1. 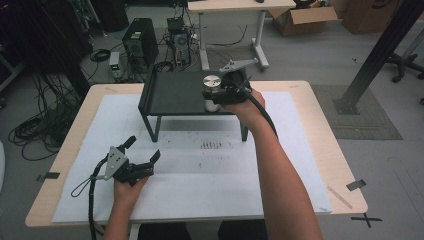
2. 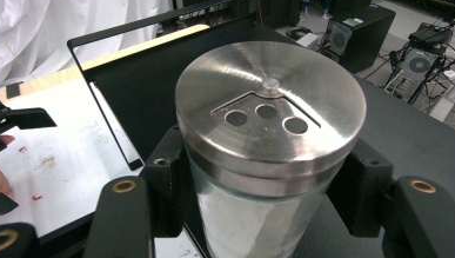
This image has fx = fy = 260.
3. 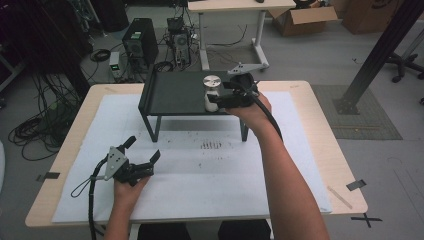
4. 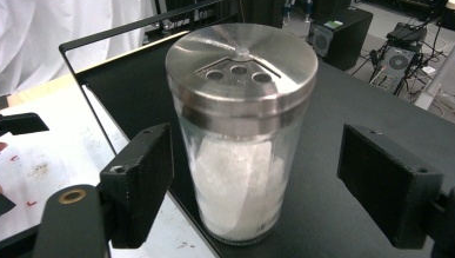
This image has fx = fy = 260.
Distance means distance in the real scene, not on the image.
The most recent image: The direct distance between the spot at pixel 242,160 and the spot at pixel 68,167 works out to 0.4 metres.
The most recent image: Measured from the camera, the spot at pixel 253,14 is 1.9 metres away.
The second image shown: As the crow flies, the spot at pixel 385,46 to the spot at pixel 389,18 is 0.5 metres.
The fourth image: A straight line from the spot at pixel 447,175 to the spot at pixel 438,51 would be 2.3 metres long.
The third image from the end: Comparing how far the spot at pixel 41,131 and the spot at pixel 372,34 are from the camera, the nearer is the spot at pixel 41,131.
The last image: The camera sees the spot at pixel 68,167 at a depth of 0.4 metres.
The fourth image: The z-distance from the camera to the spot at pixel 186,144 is 0.1 metres.
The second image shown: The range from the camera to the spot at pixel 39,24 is 1.4 metres.
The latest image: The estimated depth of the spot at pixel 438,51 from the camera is 1.9 metres.
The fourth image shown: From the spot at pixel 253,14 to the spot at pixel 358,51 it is 0.8 metres.
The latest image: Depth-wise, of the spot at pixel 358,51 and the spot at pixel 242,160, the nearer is the spot at pixel 242,160.
